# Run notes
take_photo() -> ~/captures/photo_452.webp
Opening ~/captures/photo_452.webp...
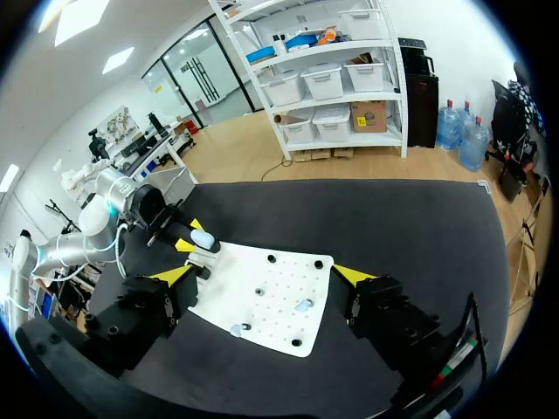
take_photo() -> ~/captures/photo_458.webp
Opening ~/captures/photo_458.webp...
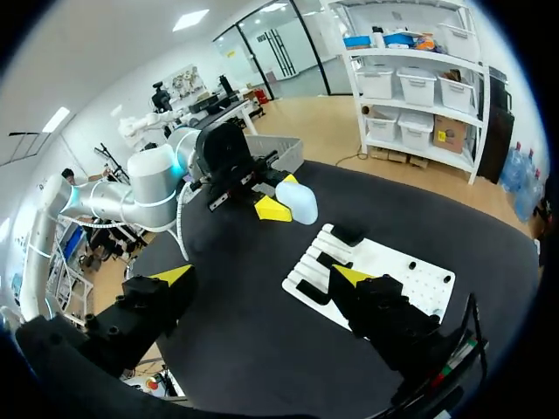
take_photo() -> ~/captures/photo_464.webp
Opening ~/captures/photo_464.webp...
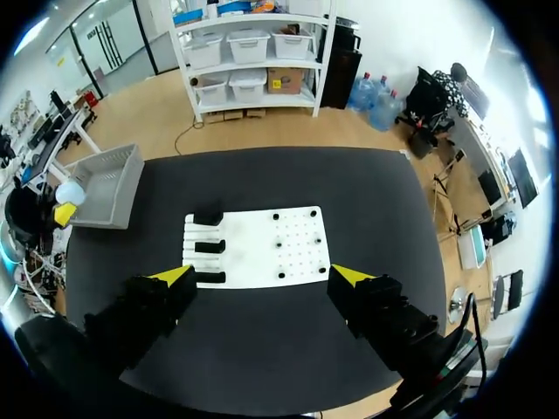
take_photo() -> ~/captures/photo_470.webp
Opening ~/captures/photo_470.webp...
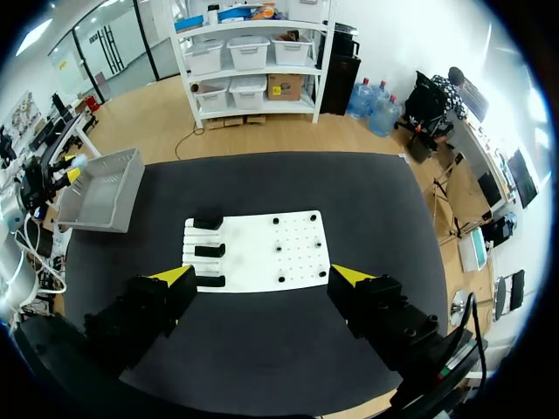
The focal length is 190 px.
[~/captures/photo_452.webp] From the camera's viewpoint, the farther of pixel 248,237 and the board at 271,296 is pixel 248,237.
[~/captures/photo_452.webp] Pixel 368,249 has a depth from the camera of 252 millimetres.
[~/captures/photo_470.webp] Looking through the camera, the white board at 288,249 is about 355 millimetres away.
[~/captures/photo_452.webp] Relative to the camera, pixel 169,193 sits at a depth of 503 millimetres.
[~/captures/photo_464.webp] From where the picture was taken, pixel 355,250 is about 355 millimetres away.
